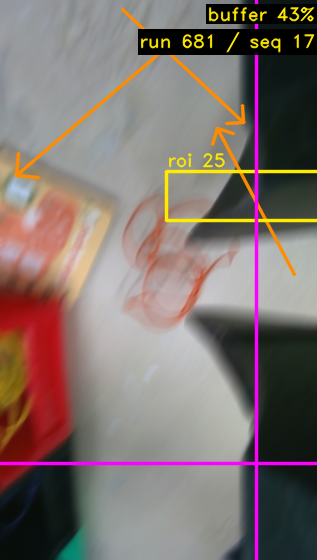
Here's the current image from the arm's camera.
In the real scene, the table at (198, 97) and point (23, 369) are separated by 0.227 metres, point to point.
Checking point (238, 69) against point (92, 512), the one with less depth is point (238, 69).
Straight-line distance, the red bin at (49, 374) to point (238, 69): 0.239 metres.
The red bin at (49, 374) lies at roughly 0.204 metres from the camera.
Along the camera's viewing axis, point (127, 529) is 0.327 metres out.
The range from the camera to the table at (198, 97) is 0.182 metres.
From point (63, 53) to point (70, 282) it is 0.144 metres.
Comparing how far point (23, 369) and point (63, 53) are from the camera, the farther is point (23, 369).
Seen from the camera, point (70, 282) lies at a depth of 0.208 metres.
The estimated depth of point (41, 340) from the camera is 0.191 metres.
